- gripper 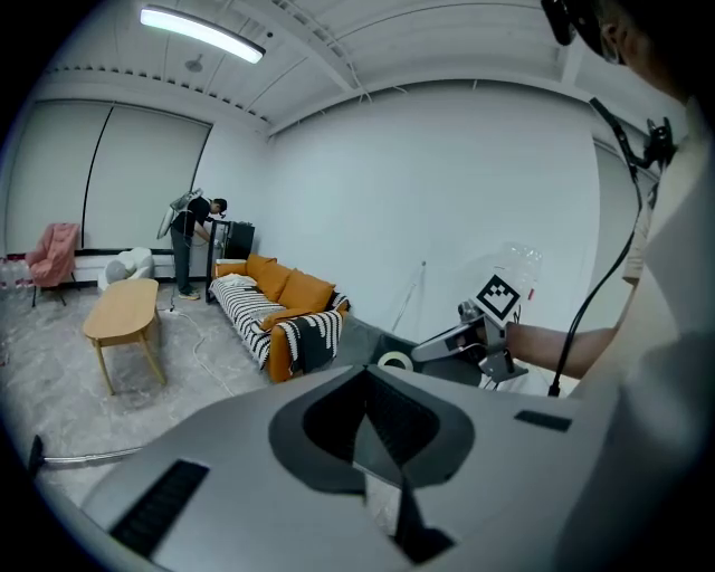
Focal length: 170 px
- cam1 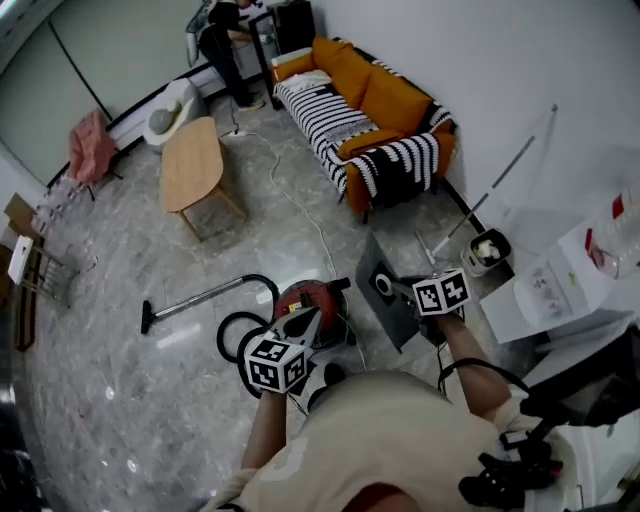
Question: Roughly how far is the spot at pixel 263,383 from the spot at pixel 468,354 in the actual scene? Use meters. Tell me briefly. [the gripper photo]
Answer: Looks like 1.34m.

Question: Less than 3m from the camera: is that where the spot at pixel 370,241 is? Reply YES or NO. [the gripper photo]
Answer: YES

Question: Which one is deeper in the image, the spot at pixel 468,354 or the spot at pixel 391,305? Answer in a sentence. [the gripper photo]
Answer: The spot at pixel 391,305, it's more distant.

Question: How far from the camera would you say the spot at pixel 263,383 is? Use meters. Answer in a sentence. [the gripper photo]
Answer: The spot at pixel 263,383 sits about 1.04m away.

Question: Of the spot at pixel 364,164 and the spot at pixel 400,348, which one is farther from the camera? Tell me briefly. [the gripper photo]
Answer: Looks like the spot at pixel 364,164.

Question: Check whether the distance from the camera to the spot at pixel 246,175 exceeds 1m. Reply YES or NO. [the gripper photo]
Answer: YES

